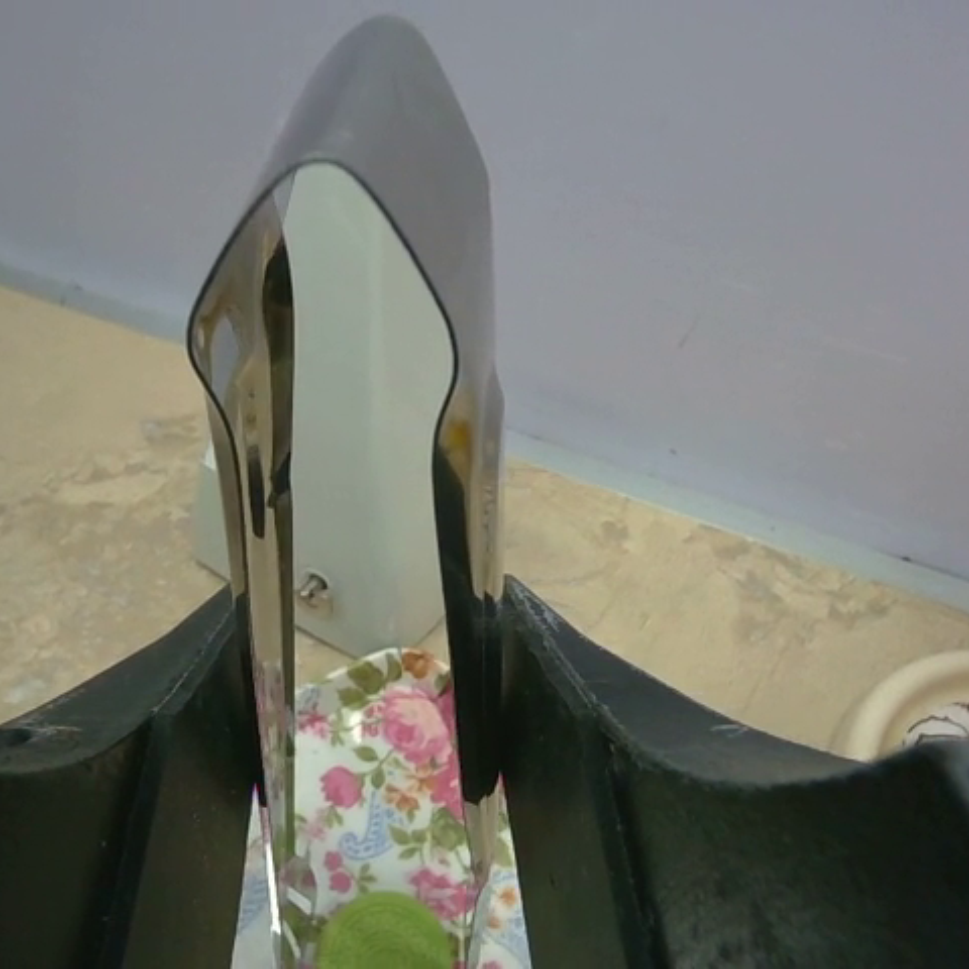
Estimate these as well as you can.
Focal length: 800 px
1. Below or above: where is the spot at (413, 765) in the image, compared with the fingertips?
The spot at (413, 765) appears below the fingertips in the image.
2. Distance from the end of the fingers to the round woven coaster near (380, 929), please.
Distance is 164 mm.
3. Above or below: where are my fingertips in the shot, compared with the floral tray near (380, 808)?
The fingertips appear above the floral tray near (380, 808) in the shot.
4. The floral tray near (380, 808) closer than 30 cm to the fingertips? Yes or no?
yes
